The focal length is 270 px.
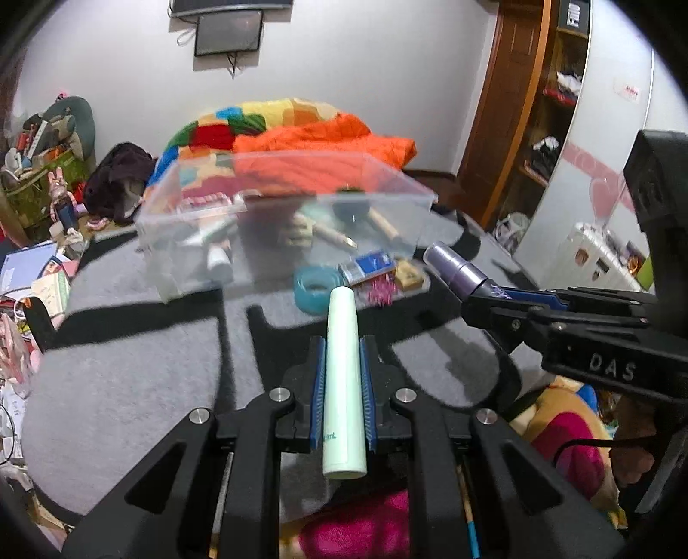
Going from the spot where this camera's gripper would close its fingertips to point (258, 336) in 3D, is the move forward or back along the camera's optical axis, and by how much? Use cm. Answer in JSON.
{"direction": "forward", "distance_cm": 4.4}

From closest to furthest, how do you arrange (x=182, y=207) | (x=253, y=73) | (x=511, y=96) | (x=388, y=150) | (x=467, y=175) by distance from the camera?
(x=182, y=207) → (x=388, y=150) → (x=253, y=73) → (x=511, y=96) → (x=467, y=175)

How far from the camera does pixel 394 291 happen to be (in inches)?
8.84

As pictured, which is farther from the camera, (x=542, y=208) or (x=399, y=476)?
(x=542, y=208)

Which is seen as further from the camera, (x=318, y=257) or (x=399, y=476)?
(x=318, y=257)

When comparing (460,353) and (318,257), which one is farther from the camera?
(318,257)

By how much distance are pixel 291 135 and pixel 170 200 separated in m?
0.493

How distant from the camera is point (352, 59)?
134.3 cm

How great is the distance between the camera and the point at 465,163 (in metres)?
2.165

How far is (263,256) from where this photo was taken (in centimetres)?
20.5

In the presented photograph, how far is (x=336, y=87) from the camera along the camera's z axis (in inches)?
58.13

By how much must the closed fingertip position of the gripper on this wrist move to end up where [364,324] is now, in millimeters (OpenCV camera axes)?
(15, 0, 64)

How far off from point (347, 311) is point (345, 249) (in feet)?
0.341

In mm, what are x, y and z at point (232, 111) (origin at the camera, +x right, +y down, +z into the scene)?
(-406, -601, 756)

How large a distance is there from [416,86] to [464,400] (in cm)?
221.7

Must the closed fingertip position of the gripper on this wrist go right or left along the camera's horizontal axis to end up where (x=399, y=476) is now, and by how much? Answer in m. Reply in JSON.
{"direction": "right", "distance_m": 0.030}

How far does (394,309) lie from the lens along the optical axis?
211 mm

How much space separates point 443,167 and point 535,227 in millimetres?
1440

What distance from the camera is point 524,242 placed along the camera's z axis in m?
1.223

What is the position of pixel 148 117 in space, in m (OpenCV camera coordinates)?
(-1.242, -1.017, 1.087)

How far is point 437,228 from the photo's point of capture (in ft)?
1.120

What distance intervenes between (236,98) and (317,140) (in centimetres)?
117.8

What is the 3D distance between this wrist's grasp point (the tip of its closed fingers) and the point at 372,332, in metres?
0.062

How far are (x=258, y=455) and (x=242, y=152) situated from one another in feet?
2.431

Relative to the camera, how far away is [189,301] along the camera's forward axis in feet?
0.615

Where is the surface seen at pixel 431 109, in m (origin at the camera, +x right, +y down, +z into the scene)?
(0.724, -1.416, 1.806)

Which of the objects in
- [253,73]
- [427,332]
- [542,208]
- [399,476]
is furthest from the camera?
[253,73]
